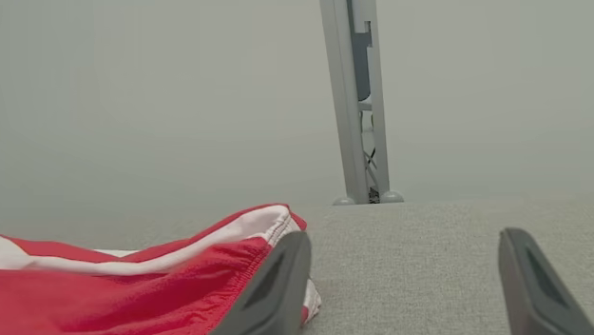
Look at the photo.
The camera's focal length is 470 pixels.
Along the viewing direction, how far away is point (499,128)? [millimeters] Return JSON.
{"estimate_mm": 664}
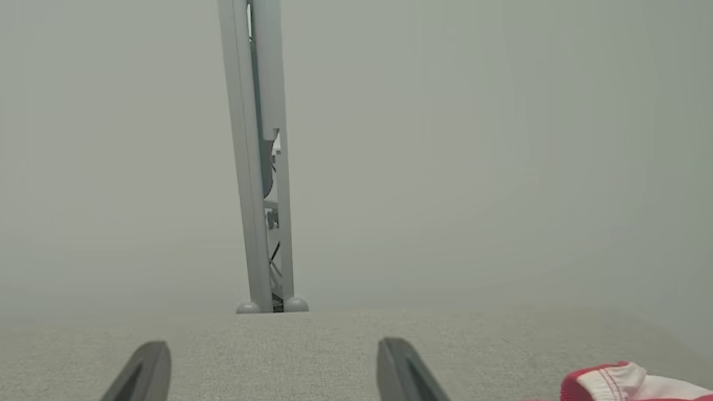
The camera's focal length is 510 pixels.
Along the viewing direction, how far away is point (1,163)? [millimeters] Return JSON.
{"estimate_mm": 681}
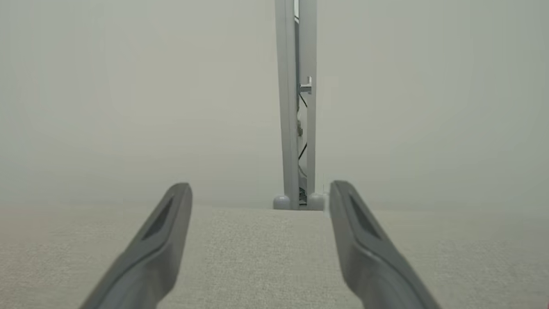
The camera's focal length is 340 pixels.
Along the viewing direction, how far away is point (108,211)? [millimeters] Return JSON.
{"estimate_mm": 503}
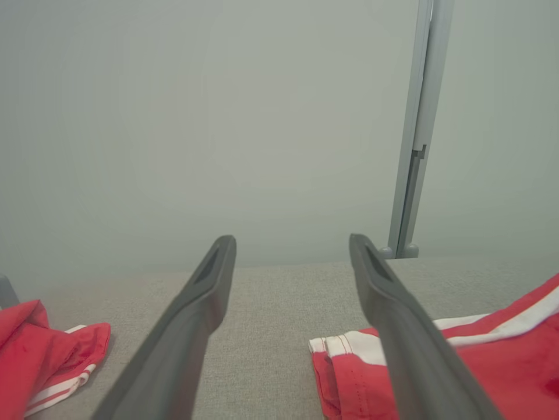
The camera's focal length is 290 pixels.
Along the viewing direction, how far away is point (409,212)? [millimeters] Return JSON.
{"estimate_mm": 716}
